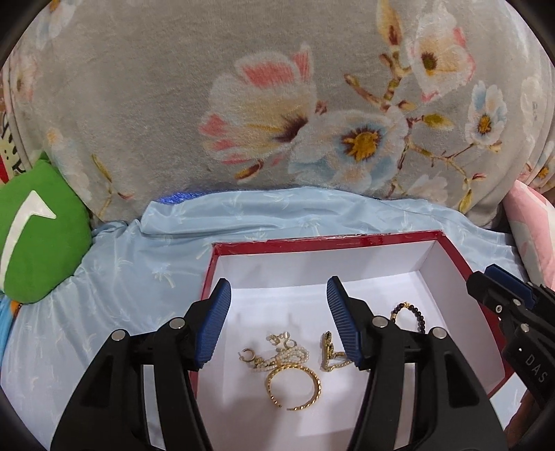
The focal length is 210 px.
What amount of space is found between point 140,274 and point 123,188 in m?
0.177

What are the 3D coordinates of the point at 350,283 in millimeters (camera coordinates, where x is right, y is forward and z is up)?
(109, 299, -88)

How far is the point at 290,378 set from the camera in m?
0.195

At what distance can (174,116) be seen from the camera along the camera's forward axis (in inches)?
10.39

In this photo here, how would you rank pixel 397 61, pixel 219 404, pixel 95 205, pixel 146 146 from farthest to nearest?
1. pixel 95 205
2. pixel 146 146
3. pixel 397 61
4. pixel 219 404

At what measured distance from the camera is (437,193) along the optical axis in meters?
0.395

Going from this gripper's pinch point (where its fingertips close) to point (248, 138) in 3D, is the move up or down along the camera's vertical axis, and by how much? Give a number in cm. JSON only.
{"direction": "up", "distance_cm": 16.9}

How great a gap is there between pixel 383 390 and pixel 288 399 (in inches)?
7.67

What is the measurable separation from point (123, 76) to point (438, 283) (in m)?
0.571

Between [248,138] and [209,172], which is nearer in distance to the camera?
[248,138]

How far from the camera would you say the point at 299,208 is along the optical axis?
1.189 ft

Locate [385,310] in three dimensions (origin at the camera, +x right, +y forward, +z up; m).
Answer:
(0.154, 0.258, -0.121)

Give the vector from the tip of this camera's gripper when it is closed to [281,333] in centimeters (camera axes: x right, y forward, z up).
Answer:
(0.5, 11.2, -10.0)

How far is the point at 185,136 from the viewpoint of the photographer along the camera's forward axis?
294 millimetres

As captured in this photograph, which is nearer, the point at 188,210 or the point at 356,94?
the point at 356,94

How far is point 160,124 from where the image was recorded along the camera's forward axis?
269mm

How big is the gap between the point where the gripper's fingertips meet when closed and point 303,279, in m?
0.168

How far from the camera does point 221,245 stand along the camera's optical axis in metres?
0.243

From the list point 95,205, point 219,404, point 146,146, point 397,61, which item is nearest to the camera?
point 219,404

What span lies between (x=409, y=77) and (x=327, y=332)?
15.01 inches

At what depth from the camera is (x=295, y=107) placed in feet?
0.898

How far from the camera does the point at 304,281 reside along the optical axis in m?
0.292

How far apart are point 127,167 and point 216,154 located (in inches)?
6.92

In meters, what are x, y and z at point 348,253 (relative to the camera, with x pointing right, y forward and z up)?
(0.091, 0.263, -0.036)

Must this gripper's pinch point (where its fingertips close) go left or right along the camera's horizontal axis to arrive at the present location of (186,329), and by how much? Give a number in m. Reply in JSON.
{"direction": "left", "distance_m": 0.035}

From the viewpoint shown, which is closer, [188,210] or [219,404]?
[219,404]

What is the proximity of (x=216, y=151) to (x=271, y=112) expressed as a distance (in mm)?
110
